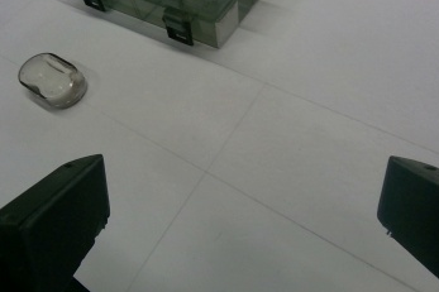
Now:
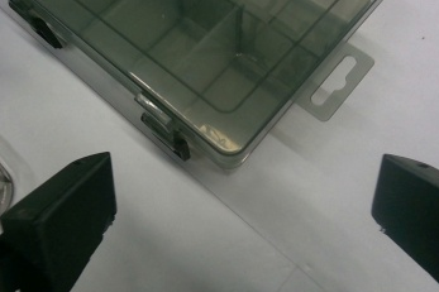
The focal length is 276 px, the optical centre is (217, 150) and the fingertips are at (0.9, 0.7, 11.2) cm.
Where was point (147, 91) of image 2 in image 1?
out of view
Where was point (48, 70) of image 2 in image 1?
[99, 25]
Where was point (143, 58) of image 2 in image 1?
out of view
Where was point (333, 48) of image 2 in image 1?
out of view
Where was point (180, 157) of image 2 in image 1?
[188, 44]
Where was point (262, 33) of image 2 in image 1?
out of view
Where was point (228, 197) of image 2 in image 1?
[220, 60]
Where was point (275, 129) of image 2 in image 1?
[242, 25]
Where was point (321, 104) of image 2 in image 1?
out of view
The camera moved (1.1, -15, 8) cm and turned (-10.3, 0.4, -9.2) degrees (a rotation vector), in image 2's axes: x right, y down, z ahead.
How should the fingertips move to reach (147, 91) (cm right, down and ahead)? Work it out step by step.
In image 1: out of view, so can't triangulate
Depth by eye ≈ 11.7 cm
Right of the camera = (x − centre x) × depth ÷ focal length = (147 − 217) × 11.7 ÷ 276 = -3.0 cm
Down from the camera = (y − centre y) × depth ÷ focal length = (91 − 150) × 11.7 ÷ 276 = -2.5 cm
From the fingertips = (right, down, depth) − fingertips = (-3.0, -2.5, 11.7) − (0.9, 0.7, 11.2) = (-3.9, -3.2, 0.5) cm
Between the fingers? no
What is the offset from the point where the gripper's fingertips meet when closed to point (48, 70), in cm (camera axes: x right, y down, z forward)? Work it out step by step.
In image 1: (99, 25)
Lens distortion: small
Corrected for the turn = (99, 25) rotated by (10.3, -0.4, 9.2) degrees = (111, -62)
Parallax in y = -62 − 70 = -132 px
Pixels from centre = -62 − 150 = -212 px
Depth = (focal length × move down − pixels from centre × move ahead) ÷ parallax = (276 × (-15) − (-212) × 8) ÷ (-132) = (-4140 − (-1696)) ÷ (-132) = -2444 ÷ (-132) = 18.5 cm
Right of the camera = (x − centre x) × depth ÷ focal length = (48 − 217) × 18.5 ÷ 276 = -11.3 cm
Down from the camera = (y − centre y) × depth ÷ focal length = (70 − 150) × 18.5 ÷ 276 = -5.4 cm
From the fingertips = (right, down, depth) − fingertips = (-11.3, -5.4, 18.5) − (0.9, 0.7, 11.2) = (-12.2, -6.1, 7.3) cm
Between the fingers? no
